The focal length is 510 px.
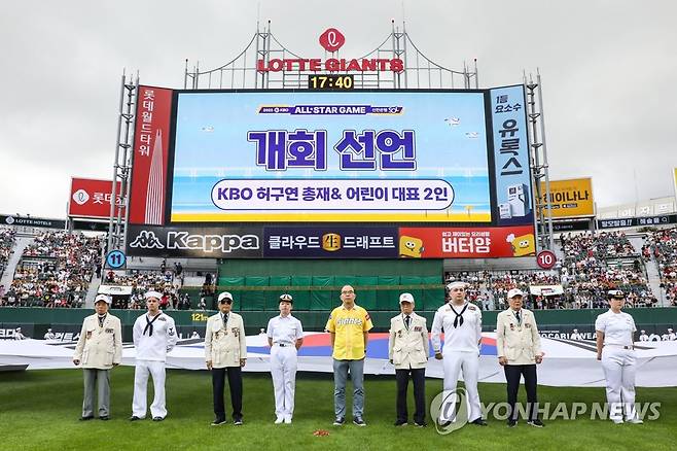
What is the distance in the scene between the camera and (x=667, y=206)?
215 ft

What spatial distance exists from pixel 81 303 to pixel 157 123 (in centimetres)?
992

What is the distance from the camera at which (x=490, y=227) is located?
23000 millimetres

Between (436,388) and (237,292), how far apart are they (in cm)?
1472

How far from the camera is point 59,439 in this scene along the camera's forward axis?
5906 mm

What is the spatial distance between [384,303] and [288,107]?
403 inches

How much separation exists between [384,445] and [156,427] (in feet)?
9.88

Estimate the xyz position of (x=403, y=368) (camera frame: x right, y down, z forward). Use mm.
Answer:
(894, 1950, 6961)

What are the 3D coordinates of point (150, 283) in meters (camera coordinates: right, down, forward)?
(-10.58, 3.28, 28.66)

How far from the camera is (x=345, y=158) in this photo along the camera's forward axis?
23.5 metres

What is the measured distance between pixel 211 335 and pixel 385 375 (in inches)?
167

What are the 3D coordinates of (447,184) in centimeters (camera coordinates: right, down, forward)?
(494, -185, 2317)

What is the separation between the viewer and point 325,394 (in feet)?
30.0

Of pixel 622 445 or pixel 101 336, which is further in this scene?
pixel 101 336

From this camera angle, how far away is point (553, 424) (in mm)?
6652

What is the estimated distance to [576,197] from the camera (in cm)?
3956

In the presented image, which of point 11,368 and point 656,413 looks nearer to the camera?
point 656,413

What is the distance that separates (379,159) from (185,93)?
9.91 metres

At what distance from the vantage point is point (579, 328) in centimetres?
1636

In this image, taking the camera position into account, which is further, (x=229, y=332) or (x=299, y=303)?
(x=299, y=303)

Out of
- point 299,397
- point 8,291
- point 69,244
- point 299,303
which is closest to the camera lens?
point 299,397

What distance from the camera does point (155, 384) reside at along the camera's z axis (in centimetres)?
721

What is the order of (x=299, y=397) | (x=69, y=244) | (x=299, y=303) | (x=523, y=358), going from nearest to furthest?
(x=523, y=358) → (x=299, y=397) → (x=299, y=303) → (x=69, y=244)
